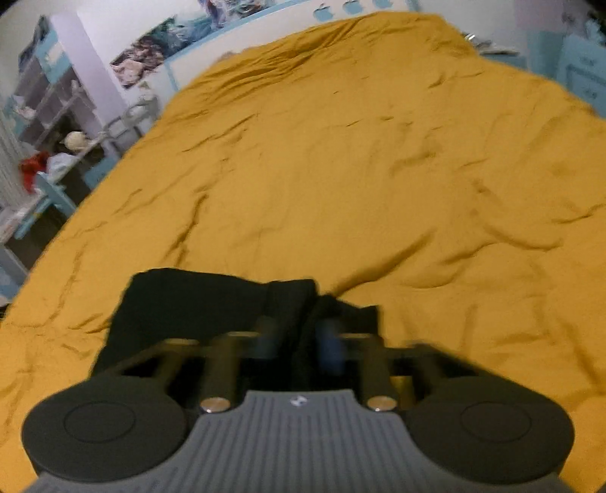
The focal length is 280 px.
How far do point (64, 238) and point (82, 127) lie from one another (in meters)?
1.938

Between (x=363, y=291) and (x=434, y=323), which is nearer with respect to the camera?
(x=434, y=323)

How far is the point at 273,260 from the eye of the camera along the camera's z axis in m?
0.297

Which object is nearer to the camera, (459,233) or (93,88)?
(459,233)

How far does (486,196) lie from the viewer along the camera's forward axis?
0.775 feet

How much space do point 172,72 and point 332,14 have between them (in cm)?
115.4

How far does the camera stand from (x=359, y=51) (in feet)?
3.467

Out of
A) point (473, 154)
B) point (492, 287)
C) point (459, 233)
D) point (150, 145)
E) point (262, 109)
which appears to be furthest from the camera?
point (150, 145)

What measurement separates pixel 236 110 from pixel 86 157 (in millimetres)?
1565

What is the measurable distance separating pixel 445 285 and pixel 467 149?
0.212 meters

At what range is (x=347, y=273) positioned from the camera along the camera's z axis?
0.236 metres

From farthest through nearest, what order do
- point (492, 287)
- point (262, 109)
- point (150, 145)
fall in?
point (150, 145) > point (262, 109) > point (492, 287)

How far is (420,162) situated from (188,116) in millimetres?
1304

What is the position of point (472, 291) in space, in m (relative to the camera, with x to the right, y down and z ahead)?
(0.118, 0.027, 0.176)

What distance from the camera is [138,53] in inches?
57.49

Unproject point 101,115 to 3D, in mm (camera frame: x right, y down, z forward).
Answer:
(-1556, -1056, 1584)

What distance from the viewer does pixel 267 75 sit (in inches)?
47.19

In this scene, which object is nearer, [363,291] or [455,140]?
[363,291]

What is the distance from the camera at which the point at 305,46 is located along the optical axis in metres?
1.159

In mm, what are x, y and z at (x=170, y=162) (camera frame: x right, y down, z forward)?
(-431, -292, 817)

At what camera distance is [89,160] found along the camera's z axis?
1.665 metres

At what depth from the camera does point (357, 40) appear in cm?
108.0

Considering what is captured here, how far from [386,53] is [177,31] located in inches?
56.92
